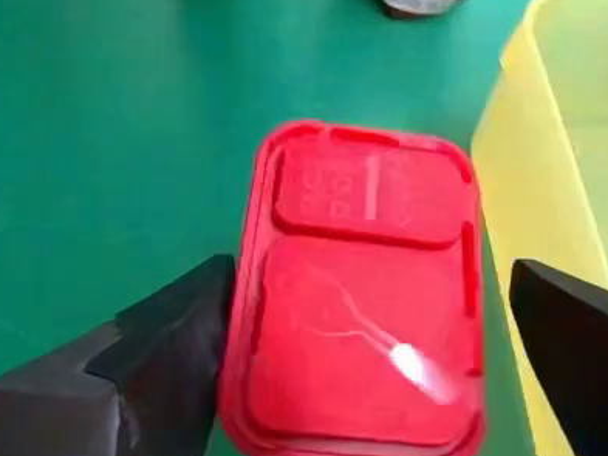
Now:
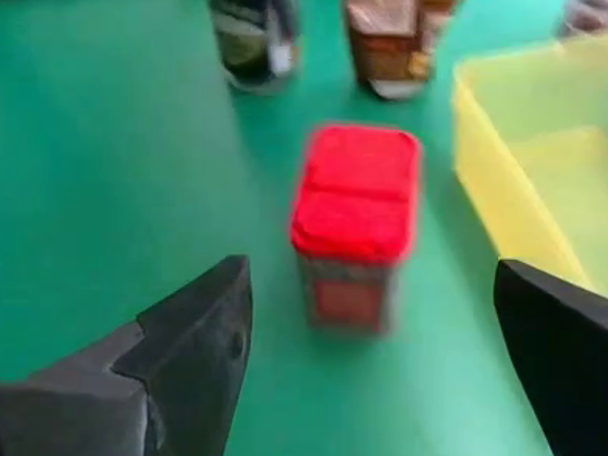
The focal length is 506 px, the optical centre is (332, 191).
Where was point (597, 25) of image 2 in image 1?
out of view
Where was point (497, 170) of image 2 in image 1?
[545, 190]
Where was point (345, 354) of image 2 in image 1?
hidden
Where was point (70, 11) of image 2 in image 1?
out of view
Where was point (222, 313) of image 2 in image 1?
on the gripper
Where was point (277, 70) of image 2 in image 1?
out of view
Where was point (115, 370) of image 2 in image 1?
on the gripper
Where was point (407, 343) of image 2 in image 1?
hidden
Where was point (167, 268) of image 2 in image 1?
[2, 214]
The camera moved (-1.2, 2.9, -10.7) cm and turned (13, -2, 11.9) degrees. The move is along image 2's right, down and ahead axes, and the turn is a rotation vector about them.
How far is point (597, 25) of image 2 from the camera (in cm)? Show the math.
Match in image 1: out of view, so can't triangulate
Depth by eye: about 34.8 cm
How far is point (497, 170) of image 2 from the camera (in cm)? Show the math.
Match in image 1: (545, 190)
Lens distortion: small
With the camera's turn undone = (545, 190) rotated by (-13, 2, -11.9) degrees = (577, 259)
Parallax in y = 259 - 170 = 89 px
Pixels from centre = 259 - 191 = 68 px
Depth = (focal length * move down - pixels from centre * move ahead) / parallax = (506 * 2.9 - 68 * (-10.7)) / 89 = (1467.4 - (-727.6)) / 89 = 2195 / 89 = 24.7 cm
